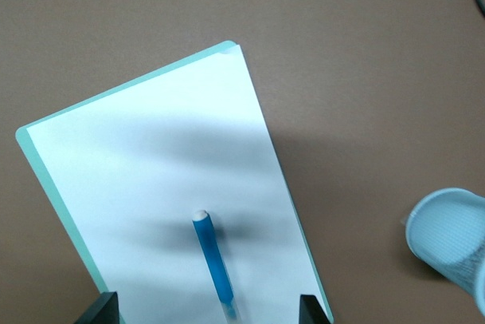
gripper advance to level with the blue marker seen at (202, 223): 5.2 inches
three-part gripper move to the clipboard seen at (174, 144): Left 1.6 inches, then up 3.4 inches, then forward 5.4 inches
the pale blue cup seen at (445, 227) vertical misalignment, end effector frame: Up 0.2 inches
